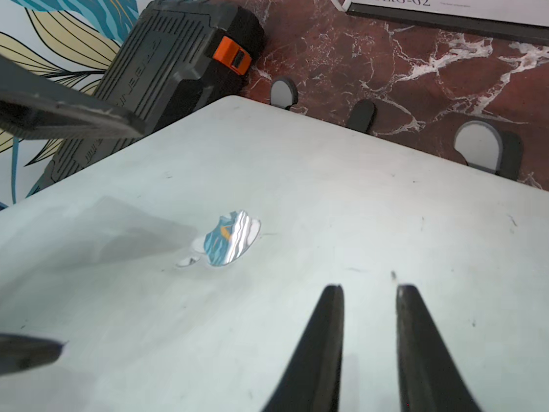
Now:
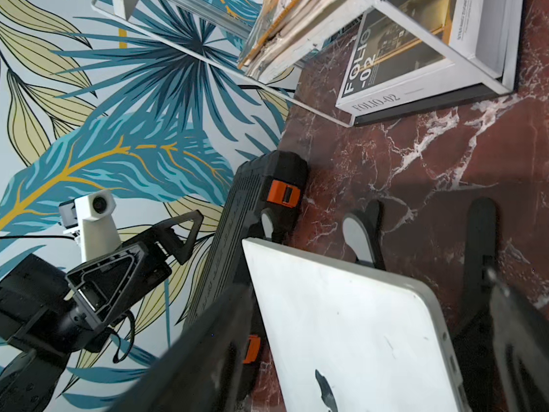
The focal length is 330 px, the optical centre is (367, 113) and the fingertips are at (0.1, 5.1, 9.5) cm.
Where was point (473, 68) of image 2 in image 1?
out of view
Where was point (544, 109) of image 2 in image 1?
out of view
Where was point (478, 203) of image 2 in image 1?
[506, 135]
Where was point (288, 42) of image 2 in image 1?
out of view
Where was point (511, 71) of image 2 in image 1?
out of view
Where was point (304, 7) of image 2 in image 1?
out of view
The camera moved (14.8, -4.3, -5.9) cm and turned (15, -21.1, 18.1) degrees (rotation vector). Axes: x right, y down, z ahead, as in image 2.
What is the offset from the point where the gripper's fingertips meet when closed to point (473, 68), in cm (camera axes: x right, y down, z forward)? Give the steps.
In image 1: out of view, so can't triangulate
Depth ≈ 28.2 cm
Right of the camera ≈ 9.0 cm
Down from the camera ≈ -3.6 cm
From the fingertips = (right, down, depth) - fingertips = (9.0, -3.6, 28.2) - (0.1, 5.1, 9.5) = (8.9, -8.7, 18.7) cm
Is that point where the fingertips would close? no
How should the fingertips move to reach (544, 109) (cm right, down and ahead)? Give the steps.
In image 1: out of view, so can't triangulate
Depth ≈ 28.5 cm
Right of the camera = (x - centre x) * depth / focal length = (544 - 367) * 28.5 / 330 = 15.3 cm
Down from the camera = (y - centre y) * depth / focal length = (109 - 113) * 28.5 / 330 = -0.3 cm
From the fingertips = (right, down, depth) - fingertips = (15.3, -0.3, 28.5) - (0.1, 5.1, 9.5) = (15.2, -5.4, 19.0) cm
Is that point where the fingertips would close? no
